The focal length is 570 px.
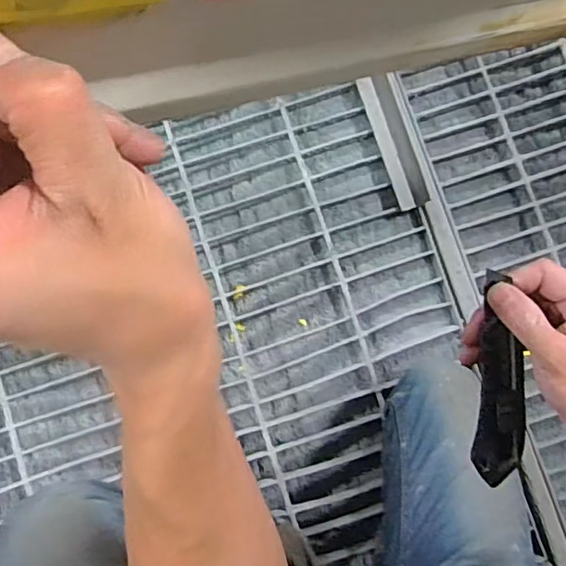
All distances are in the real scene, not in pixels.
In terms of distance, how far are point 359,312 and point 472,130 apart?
358 millimetres

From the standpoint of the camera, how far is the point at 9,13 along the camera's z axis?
0.498 ft

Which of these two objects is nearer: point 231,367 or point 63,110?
point 63,110

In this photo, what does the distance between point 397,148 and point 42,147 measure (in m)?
0.814

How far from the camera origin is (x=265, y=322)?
3.150 feet

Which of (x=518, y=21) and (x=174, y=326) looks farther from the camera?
(x=518, y=21)

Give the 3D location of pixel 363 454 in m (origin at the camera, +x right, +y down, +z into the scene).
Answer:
(0.129, 0.274, 0.920)

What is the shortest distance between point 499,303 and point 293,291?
0.601 m

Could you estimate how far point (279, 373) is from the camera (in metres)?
0.952

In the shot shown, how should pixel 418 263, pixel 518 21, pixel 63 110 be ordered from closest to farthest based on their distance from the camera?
1. pixel 63 110
2. pixel 518 21
3. pixel 418 263

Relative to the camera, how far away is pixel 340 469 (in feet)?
3.060

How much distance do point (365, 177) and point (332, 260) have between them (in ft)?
0.486

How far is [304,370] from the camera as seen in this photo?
3.107 ft

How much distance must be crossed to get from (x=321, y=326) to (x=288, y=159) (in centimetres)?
28.1

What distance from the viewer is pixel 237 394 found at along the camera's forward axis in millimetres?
978

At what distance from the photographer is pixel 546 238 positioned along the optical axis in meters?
0.920

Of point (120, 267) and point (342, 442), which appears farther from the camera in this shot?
point (342, 442)

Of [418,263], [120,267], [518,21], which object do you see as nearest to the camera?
[120,267]

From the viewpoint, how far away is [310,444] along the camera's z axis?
0.941 meters

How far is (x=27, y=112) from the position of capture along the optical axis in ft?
0.462

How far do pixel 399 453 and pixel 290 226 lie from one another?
0.402 meters

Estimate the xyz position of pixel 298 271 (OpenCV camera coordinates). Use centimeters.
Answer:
(2.6, -1.9, 95.4)

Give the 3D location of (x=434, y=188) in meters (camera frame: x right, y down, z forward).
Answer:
(0.240, -0.149, 0.908)
